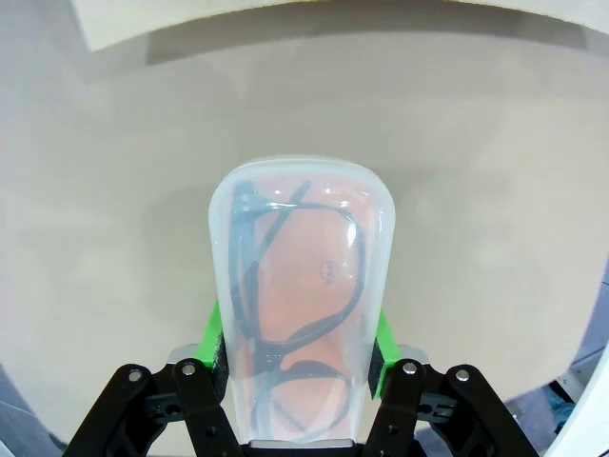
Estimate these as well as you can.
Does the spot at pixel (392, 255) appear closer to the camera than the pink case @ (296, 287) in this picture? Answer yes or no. no
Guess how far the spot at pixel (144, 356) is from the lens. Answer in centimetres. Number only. 23
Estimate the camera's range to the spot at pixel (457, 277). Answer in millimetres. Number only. 224
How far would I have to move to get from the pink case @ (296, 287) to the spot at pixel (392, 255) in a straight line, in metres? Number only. 0.12
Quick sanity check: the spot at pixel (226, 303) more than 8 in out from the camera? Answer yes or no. no
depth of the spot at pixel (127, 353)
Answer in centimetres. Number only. 23
